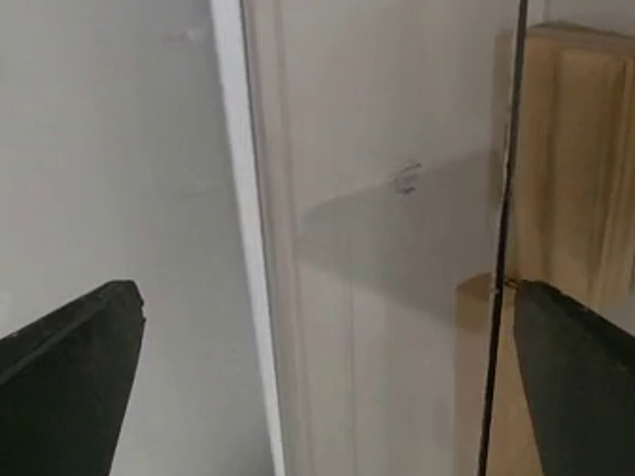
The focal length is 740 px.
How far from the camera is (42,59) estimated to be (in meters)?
0.345

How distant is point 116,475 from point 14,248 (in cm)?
16.7

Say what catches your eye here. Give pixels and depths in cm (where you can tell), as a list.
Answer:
- clear container (365, 34)
- wood block tower (584, 167): 15.7 cm

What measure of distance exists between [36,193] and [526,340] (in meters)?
0.290

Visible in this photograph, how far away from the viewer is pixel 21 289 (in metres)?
0.381

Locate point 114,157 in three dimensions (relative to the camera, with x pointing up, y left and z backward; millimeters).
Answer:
(41, 104, -383)

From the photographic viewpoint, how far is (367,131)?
0.238 m

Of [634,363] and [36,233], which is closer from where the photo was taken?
[634,363]

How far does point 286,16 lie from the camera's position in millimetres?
254

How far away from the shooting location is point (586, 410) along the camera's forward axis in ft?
0.342

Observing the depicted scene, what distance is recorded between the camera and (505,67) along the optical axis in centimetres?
17.5

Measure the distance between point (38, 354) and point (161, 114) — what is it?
29.6cm

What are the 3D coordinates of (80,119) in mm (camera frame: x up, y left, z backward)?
(58, 116, -365)

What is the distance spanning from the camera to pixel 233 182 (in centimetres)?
42.9

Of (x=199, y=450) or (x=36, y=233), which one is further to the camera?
(x=199, y=450)

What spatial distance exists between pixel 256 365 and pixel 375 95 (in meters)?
0.300

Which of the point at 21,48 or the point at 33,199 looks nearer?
the point at 21,48

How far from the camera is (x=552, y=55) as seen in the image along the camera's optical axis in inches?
6.14
